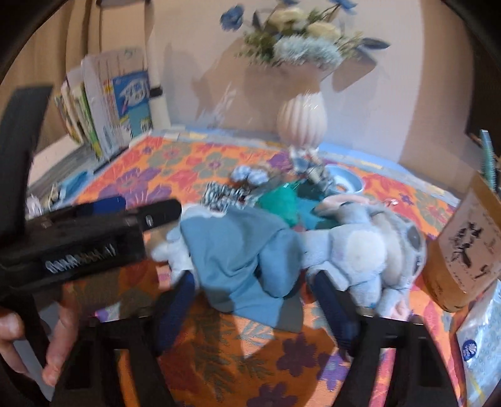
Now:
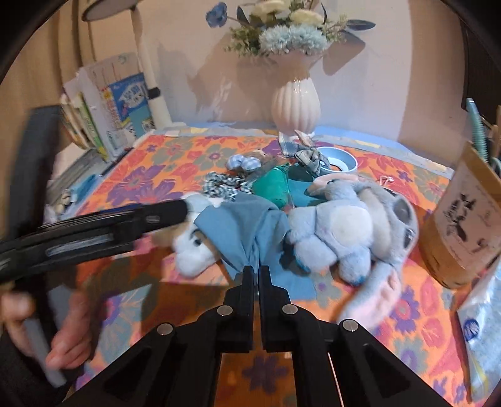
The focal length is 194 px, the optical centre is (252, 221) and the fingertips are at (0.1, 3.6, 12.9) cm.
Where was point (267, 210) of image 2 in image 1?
[279, 230]
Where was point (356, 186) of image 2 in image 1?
[368, 210]
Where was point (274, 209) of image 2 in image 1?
[285, 229]
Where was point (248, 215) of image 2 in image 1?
[255, 234]
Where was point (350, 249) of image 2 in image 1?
[364, 276]
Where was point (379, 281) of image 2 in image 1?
[389, 308]
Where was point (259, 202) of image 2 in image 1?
[269, 220]
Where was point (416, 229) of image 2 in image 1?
[424, 256]
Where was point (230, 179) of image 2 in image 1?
[233, 191]
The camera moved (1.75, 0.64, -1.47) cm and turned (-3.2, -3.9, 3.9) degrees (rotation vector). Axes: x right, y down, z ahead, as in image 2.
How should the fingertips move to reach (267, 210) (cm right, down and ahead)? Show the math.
Match in image 1: (279, 230)
Lens distortion: small
Without the rotation = (279, 230) rotated by (3.2, 3.9, -3.9) degrees = (293, 217)
Parallax in x = 293 − 267 = 26 px
Pixels from centre = 293 − 252 = 41 px
Depth = (focal length × move right − pixels from centre × move ahead) ÷ parallax = (194 × 1.75 − 41 × (-1.47)) ÷ 26 = (339.5 − (-60.27)) ÷ 26 = 399.77 ÷ 26 = 15.4 cm
Right of the camera = (x − centre x) × depth ÷ focal length = (267 − 252) × 15.4 ÷ 194 = 1.2 cm
Down from the camera = (y − centre y) × depth ÷ focal length = (210 − 221) × 15.4 ÷ 194 = -0.9 cm
From the fingertips = (right, down, depth) − fingertips = (1.2, -0.9, 15.4) − (0.1, 3.6, 12.9) = (1.1, -4.5, 2.5) cm
Would the fingertips close on that exact spot? no
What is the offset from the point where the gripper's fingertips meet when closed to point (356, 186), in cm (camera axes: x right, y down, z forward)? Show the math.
Match in image 1: (368, 210)
Lens distortion: too large to triangulate
Depth ≈ 15.4 cm
Right of the camera ≈ 9.4 cm
Down from the camera ≈ -3.2 cm
From the fingertips = (right, down, depth) − fingertips = (9.4, -3.2, 15.4) − (0.1, 3.6, 12.9) = (9.3, -6.8, 2.5) cm
Would the fingertips close on that exact spot? no
